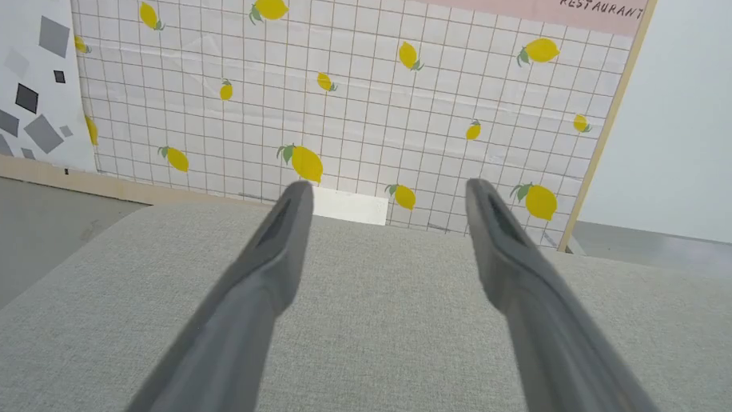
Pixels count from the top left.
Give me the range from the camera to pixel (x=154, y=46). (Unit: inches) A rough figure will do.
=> 34
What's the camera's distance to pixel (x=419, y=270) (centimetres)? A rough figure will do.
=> 41
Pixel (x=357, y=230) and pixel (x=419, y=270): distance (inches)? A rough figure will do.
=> 4
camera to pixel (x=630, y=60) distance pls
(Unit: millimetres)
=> 789
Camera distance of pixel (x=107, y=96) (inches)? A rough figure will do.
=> 37
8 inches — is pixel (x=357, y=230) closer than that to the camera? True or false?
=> False.
